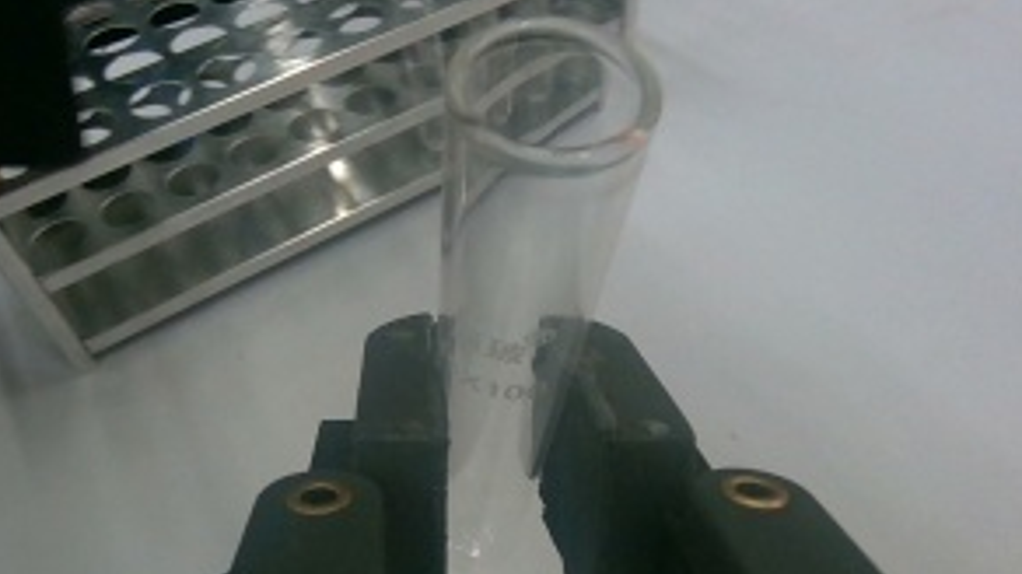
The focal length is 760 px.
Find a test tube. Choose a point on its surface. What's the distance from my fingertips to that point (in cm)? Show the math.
Where the fingertips would meet: pixel (496, 432), depth ≈ 11.2 cm
Test tube: pixel (554, 82), depth ≈ 6.9 cm
Forward = object depth - fingertip depth = 6.9 - 11.2 = -4.3 cm
Right of the fingertips ≈ 0.2 cm
Down from the fingertips ≈ -3.4 cm
Distance = sqrt(forward^2 + right^2 + down^2) = sqrt((-4.3)^2 + 0.2^2 + (-3.4)^2) = 5.5 cm
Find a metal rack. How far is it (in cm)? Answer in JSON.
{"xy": [260, 71], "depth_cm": 23.8}
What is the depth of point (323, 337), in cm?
26.2
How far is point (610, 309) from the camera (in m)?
0.256
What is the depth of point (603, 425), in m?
0.079
